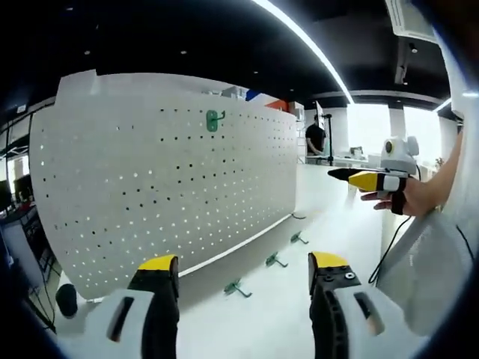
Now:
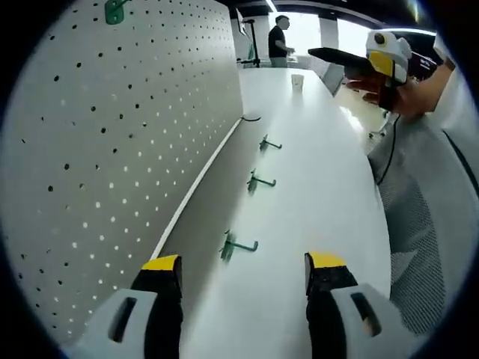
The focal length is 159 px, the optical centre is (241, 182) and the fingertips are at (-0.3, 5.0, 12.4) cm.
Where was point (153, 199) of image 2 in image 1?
[193, 245]
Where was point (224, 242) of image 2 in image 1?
[231, 284]
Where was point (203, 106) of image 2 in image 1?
[259, 190]
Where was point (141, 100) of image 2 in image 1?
[214, 176]
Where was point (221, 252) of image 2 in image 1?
[226, 288]
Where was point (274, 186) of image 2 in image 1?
[285, 267]
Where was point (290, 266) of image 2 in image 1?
[270, 315]
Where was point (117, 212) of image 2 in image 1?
[168, 238]
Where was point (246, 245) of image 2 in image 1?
[244, 292]
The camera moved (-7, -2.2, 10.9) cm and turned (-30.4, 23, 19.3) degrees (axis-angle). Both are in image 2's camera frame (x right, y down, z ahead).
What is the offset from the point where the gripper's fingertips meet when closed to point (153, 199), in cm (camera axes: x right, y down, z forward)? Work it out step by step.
Same point in image 1: (193, 245)
Lens distortion: too large to triangulate
Depth by eye ≈ 18.9 cm
Right of the camera ≈ -12.0 cm
Down from the camera ≈ 2.2 cm
Offset = (right, down, depth) - fingertips = (-12.0, 2.2, 18.9) - (-0.3, 5.0, 12.4) = (-11.7, -2.8, 6.5) cm
Between the fingers? no
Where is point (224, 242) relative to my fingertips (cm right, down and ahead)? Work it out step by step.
Same point in image 1: (231, 284)
Lens distortion: too large to triangulate
Depth by eye ≈ 19.1 cm
Right of the camera ≈ -2.2 cm
Down from the camera ≈ 7.7 cm
Offset = (right, down, depth) - fingertips = (-2.2, 7.7, 19.1) - (-0.3, 5.0, 12.4) = (-1.9, 2.7, 6.7) cm
Between the fingers? no
